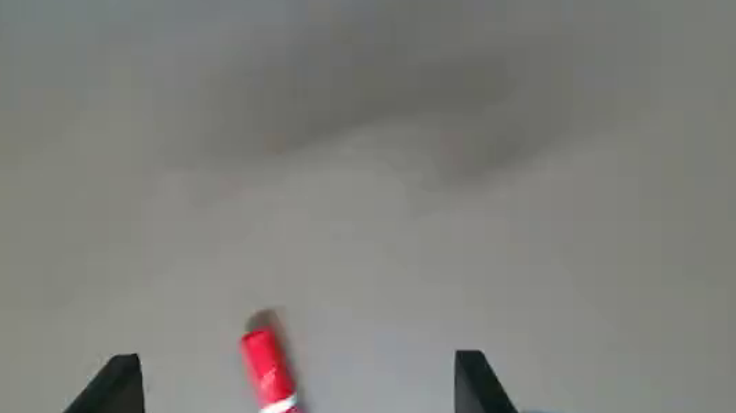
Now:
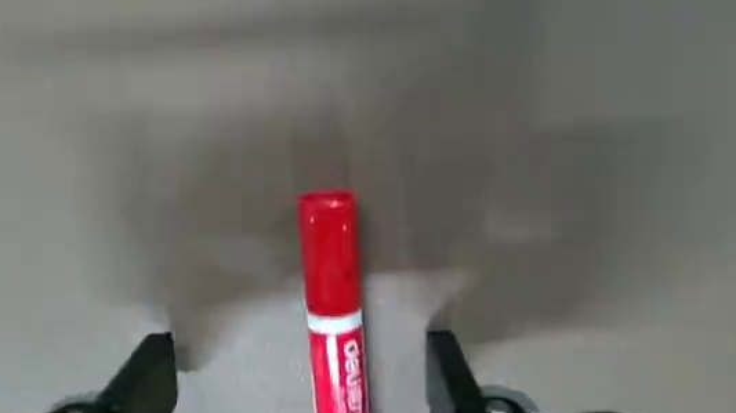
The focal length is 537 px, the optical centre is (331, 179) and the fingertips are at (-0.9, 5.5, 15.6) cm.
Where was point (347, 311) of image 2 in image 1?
[283, 398]
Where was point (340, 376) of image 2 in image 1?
out of view
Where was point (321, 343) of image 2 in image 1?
out of view
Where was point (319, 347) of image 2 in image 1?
out of view
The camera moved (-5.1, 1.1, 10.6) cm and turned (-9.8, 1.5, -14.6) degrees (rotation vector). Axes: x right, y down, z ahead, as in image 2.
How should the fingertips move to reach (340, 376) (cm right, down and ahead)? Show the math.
Same point in image 1: out of view, so can't triangulate
Estimated depth: about 14.0 cm
Right of the camera = (x - centre x) * depth / focal length = (340 - 331) * 14.0 / 537 = 0.2 cm
Down from the camera = (y - centre y) * depth / focal length = (376 - 179) * 14.0 / 537 = 5.1 cm
From the fingertips = (right, down, depth) - fingertips = (0.2, 5.1, 14.0) - (-0.9, 5.5, 15.6) = (1.1, -0.4, -1.6) cm
Between the fingers? yes
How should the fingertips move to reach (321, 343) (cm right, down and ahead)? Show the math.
Same point in image 1: out of view, so can't triangulate
Estimated depth: about 13.8 cm
Right of the camera = (x - centre x) * depth / focal length = (321 - 331) * 13.8 / 537 = -0.3 cm
Down from the camera = (y - centre y) * depth / focal length = (343 - 179) * 13.8 / 537 = 4.2 cm
From the fingertips = (right, down, depth) - fingertips = (-0.3, 4.2, 13.8) - (-0.9, 5.5, 15.6) = (0.6, -1.3, -1.8) cm
Between the fingers? maybe
